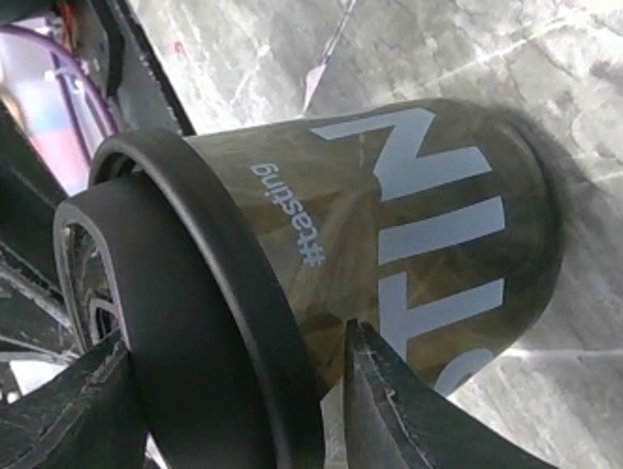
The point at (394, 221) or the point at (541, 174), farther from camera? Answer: the point at (541, 174)
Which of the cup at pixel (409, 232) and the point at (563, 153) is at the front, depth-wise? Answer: the cup at pixel (409, 232)
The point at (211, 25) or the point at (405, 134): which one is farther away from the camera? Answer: the point at (211, 25)
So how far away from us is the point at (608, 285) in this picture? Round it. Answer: 7 in
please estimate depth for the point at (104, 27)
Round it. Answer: 17 in
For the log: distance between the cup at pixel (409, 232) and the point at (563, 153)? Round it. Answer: 2 in
